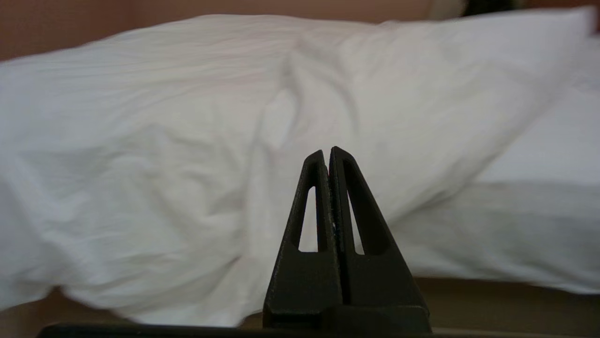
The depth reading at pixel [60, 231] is 493 millimetres.
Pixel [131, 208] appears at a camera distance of 500 millimetres.
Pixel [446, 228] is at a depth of 550 millimetres.
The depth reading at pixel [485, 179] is 518 millimetres.
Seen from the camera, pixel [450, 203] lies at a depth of 528 millimetres.
